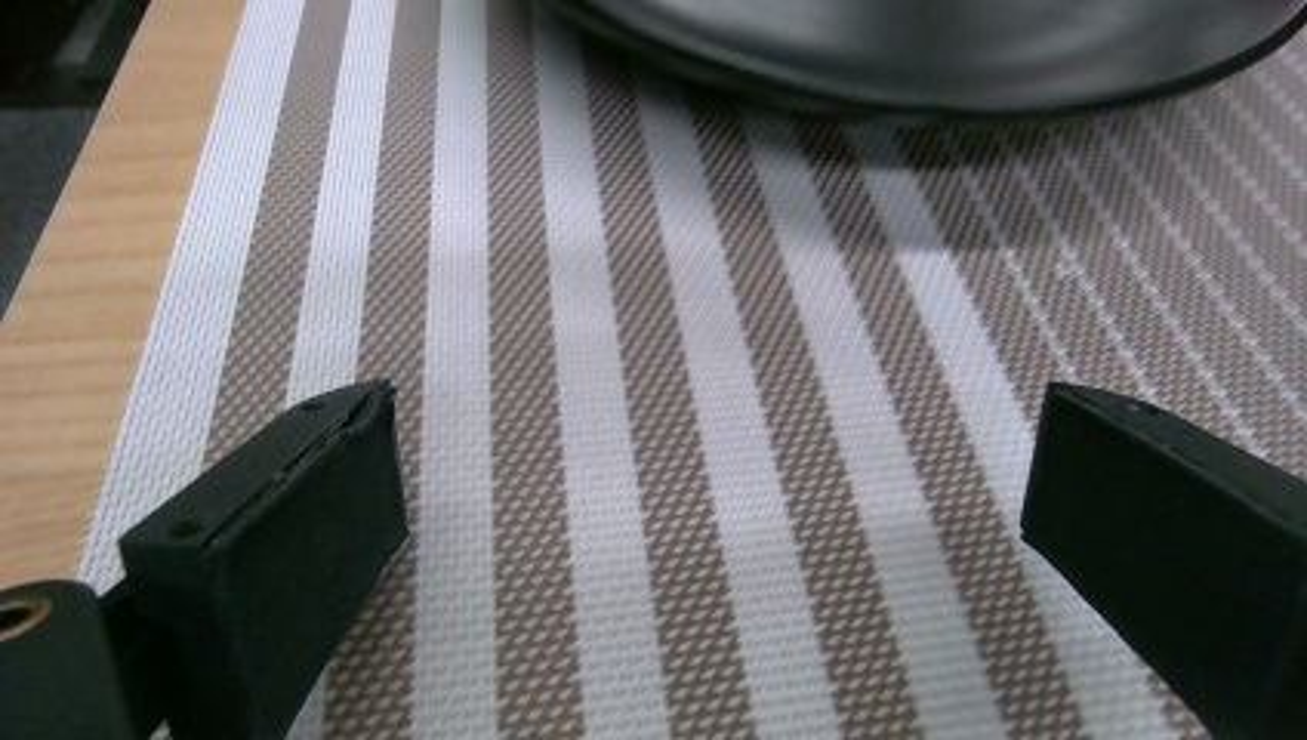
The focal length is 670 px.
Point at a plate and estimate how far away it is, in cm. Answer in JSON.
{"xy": [926, 47], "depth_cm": 16.0}
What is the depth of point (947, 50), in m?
0.160
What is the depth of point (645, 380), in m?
0.116
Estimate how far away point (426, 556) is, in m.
0.099
